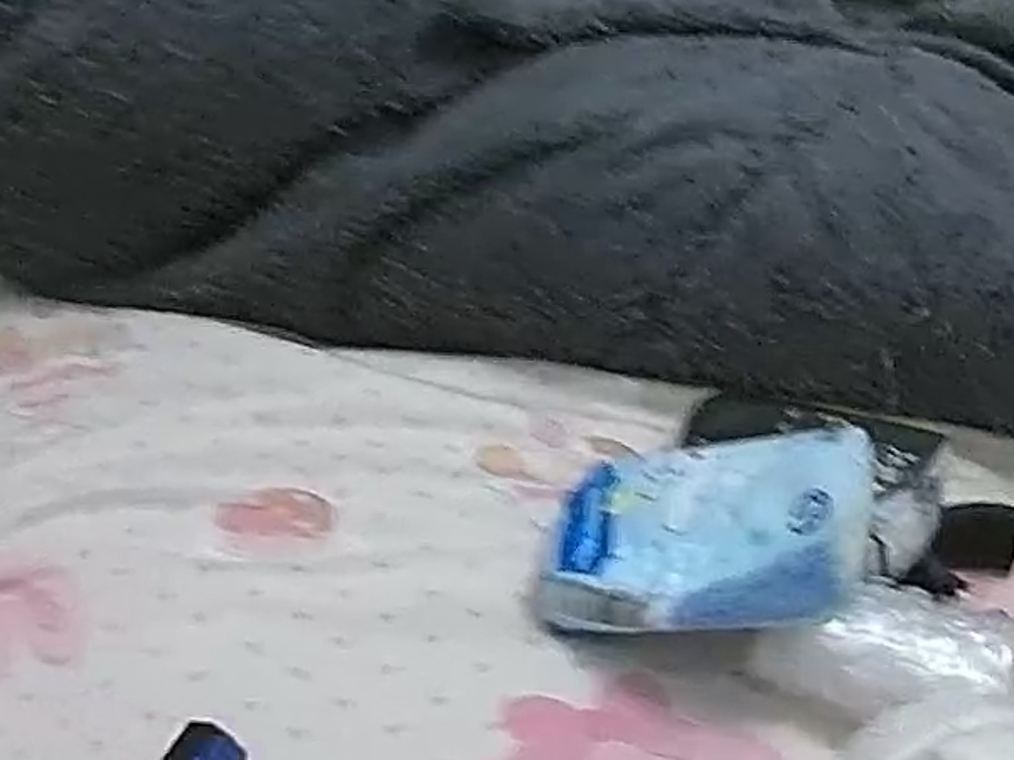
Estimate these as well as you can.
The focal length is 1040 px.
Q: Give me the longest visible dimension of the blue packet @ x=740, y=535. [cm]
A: 7.5 cm.
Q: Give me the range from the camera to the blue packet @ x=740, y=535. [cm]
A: 22.7 cm.
